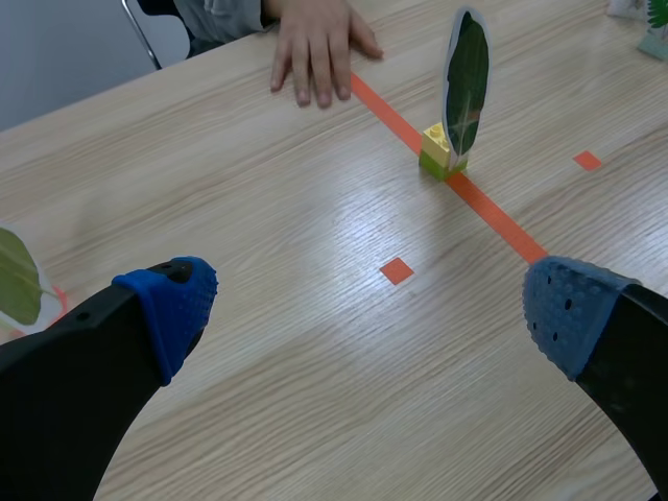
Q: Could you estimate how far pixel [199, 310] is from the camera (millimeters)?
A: ~103 mm
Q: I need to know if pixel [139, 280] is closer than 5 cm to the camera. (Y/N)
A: N
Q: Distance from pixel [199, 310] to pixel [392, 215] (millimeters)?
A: ~277 mm
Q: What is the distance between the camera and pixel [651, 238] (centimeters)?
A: ~33.2 cm
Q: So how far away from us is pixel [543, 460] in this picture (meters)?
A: ~0.258 m
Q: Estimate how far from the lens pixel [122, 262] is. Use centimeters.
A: ~35.7 cm
